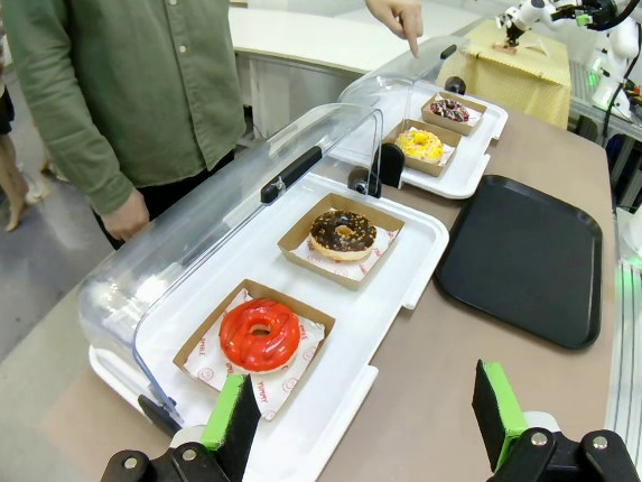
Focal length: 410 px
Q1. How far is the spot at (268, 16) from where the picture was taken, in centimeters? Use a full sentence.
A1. In camera coordinates, the spot at (268, 16) has a depth of 167 cm.

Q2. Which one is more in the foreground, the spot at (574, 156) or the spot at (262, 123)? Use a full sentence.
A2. For the spot at (574, 156) versus the spot at (262, 123), closer to the camera is the spot at (574, 156).

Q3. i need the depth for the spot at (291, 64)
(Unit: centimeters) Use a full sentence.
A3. From the look of it, the spot at (291, 64) is 126 cm from the camera.

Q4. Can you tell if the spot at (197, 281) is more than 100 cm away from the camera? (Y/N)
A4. N

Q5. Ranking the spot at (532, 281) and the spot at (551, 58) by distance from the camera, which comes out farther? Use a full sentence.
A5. Of the spot at (532, 281) and the spot at (551, 58), the more distant from the viewpoint is the spot at (551, 58).

